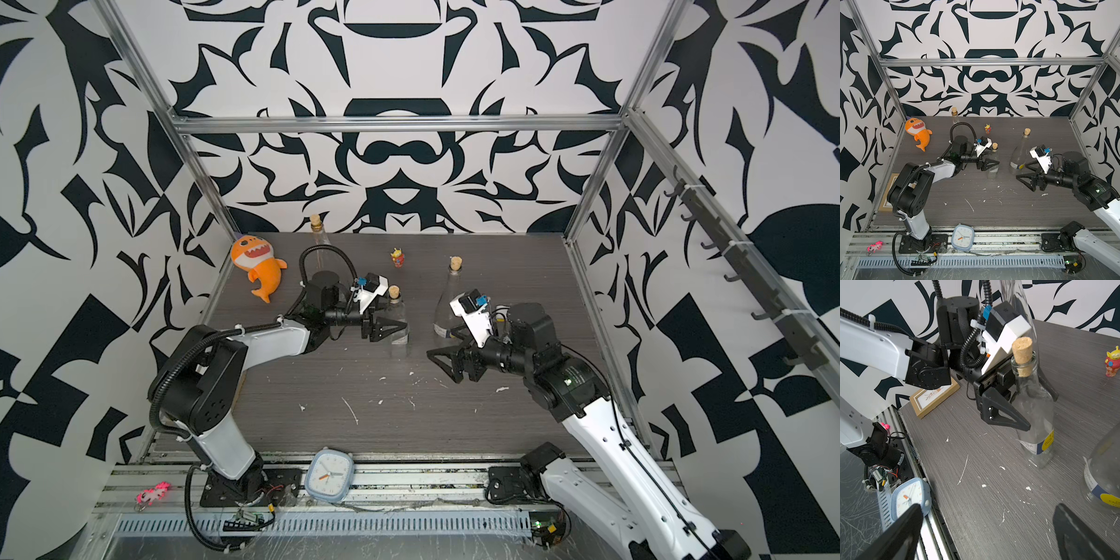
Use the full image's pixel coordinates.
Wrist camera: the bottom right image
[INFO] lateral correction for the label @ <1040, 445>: right
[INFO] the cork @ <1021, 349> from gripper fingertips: 13.6 centimetres
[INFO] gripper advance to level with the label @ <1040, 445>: 16.4 centimetres
